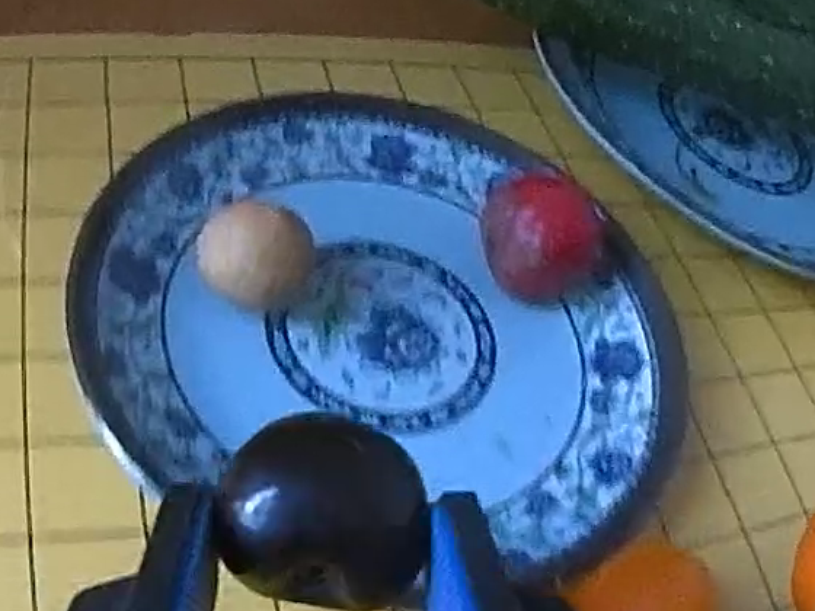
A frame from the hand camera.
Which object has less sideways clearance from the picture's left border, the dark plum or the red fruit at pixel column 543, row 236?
The dark plum
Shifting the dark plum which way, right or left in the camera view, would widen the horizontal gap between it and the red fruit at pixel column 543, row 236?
Left
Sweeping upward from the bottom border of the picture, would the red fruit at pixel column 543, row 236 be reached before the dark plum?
No
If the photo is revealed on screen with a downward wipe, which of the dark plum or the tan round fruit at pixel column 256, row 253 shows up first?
The tan round fruit
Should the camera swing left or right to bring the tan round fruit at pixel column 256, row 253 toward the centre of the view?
Left
